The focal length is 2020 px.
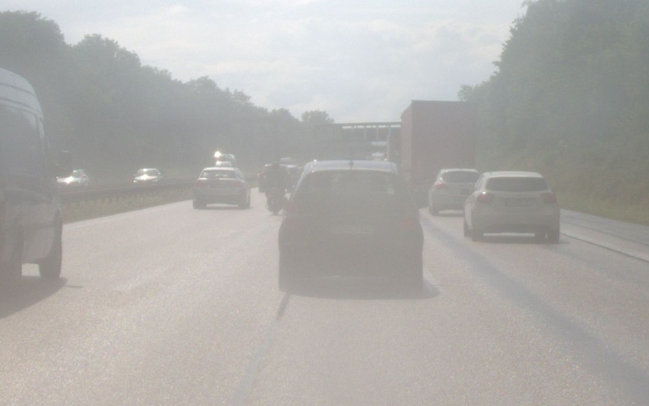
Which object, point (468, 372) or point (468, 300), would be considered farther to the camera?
point (468, 300)

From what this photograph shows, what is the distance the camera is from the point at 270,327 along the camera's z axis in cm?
1874

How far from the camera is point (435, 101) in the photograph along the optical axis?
7965cm

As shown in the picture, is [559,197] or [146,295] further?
[559,197]

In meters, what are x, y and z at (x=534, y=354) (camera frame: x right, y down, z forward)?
(1.68, 1.20, 16.17)

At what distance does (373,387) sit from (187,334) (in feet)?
14.8

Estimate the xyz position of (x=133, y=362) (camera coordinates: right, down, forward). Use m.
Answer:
(-1.45, 1.21, 15.40)

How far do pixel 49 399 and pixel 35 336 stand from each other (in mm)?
4663

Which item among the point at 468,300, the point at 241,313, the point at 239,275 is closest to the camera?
the point at 241,313

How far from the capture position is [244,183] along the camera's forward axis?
231 ft

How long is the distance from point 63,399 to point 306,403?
155 cm

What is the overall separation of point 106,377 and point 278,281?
11.2m

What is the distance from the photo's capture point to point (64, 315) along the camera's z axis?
20.1 m

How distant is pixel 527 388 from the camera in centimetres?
1374

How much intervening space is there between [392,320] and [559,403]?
261 inches

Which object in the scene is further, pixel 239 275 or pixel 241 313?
pixel 239 275

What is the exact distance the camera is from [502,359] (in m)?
15.7

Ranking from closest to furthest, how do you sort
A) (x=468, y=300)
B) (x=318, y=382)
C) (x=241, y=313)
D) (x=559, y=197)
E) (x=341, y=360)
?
(x=318, y=382) < (x=341, y=360) < (x=241, y=313) < (x=468, y=300) < (x=559, y=197)

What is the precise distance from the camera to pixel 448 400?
1308cm

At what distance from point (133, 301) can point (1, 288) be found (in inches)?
56.4

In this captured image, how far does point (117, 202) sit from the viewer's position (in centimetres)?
6188

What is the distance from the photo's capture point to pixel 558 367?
15.4 metres

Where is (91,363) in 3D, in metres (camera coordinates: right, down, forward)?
(-1.73, 1.18, 15.05)
